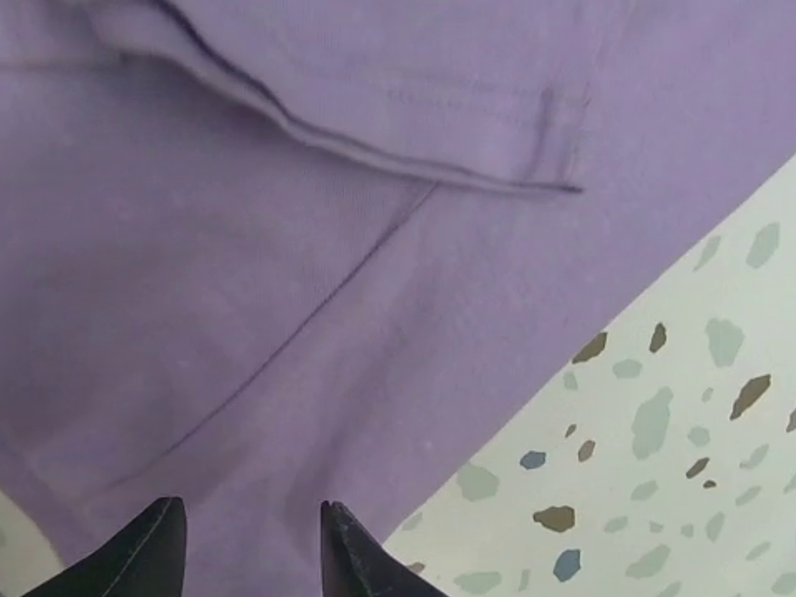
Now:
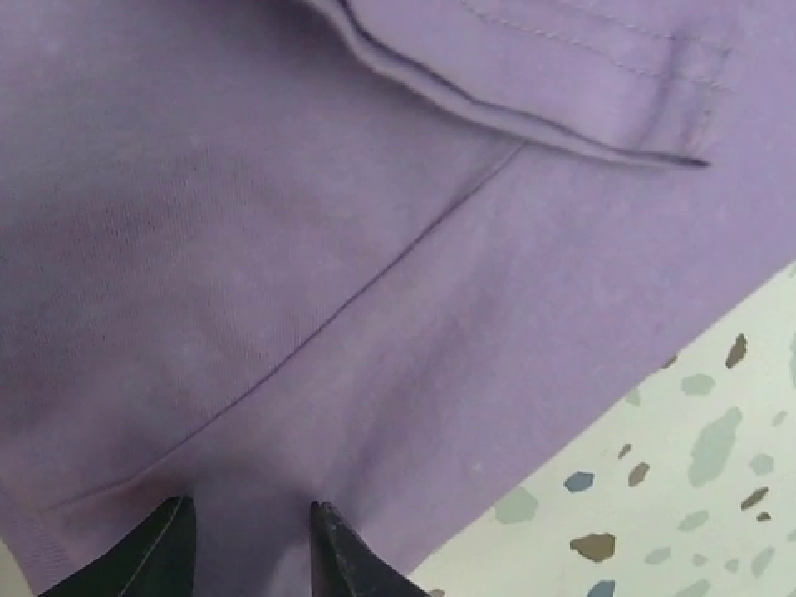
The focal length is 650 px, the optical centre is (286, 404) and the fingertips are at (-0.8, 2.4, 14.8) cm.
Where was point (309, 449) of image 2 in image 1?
[289, 439]
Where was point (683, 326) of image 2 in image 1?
[587, 318]
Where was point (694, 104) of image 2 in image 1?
[564, 145]
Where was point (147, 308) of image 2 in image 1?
[149, 332]
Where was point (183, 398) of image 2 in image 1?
[182, 403]
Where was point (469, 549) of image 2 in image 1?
[441, 524]
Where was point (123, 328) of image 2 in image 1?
[131, 349]
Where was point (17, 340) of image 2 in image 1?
[48, 363]
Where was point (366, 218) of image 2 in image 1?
[318, 250]
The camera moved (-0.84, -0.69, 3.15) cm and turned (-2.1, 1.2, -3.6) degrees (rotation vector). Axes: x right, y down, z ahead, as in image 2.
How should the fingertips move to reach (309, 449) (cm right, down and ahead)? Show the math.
In image 1: (289, 439)
Lens distortion: small
With the camera's turn undone = (289, 439) rotated by (2.1, -1.2, 3.6) degrees = (274, 415)
Disparity in x = 274 - 309 = -35 px
Pixels from centre = 274 - 286 = -12 px
Depth = (focal length * move right - pixels from centre * move ahead) / disparity = (650 * (-0.84) - (-12) * 3.15) / (-35) = (-546 - (-37.8)) / (-35) = -508.2 / (-35) = 14.5 cm
Right of the camera = (x - centre x) * depth / focal length = (309 - 286) * 14.5 / 650 = 0.5 cm
Down from the camera = (y - centre y) * depth / focal length = (449 - 404) * 14.5 / 650 = 1.0 cm
Offset = (right, down, depth) - fingertips = (0.5, 1.0, 14.5) - (-0.8, 2.4, 14.8) = (1.3, -1.4, -0.3) cm
Is that point where the fingertips would close? maybe
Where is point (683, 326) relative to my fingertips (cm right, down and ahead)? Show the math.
In image 1: (587, 318)
Lens distortion: small
With the camera's turn undone = (587, 318) rotated by (2.1, -1.2, 3.6) degrees = (578, 313)
Disparity in x = 578 - 683 = -105 px
Pixels from centre = 578 - 286 = 292 px
Depth = (focal length * move right - pixels from centre * move ahead) / disparity = (650 * (-0.84) - 292 * 3.15) / (-105) = (-546 - 919.8) / (-105) = -1465.8 / (-105) = 14.0 cm
Right of the camera ≈ 8.7 cm
Down from the camera ≈ -1.7 cm
Offset = (right, down, depth) - fingertips = (8.7, -1.7, 14.0) - (-0.8, 2.4, 14.8) = (9.5, -4.1, -0.8) cm
Is that point where the fingertips would close? no
